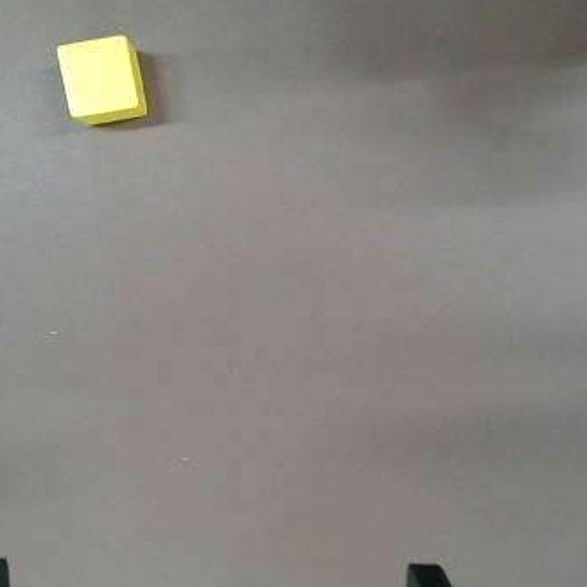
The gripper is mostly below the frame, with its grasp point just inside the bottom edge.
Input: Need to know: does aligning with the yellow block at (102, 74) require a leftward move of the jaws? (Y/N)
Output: Y
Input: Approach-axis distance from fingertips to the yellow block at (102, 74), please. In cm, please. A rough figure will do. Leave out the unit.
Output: 33
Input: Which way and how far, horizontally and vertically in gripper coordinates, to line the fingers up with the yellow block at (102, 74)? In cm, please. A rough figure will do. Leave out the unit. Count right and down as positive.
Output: -10, -20
